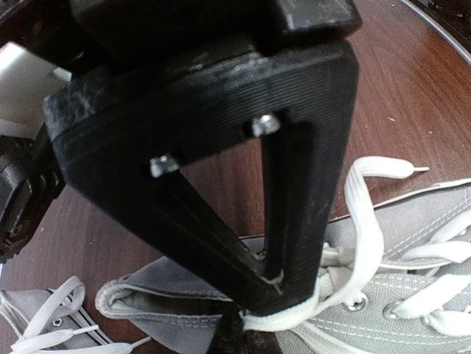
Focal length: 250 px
The grey sneaker seen at (49, 320) is where the grey canvas shoe seen at (393, 291) has to end up. Which way does it move, left or right?
left
When the grey sneaker seen at (49, 320) is moved over to the grey canvas shoe seen at (393, 291), does it end up farther from the camera or closer to it?
closer
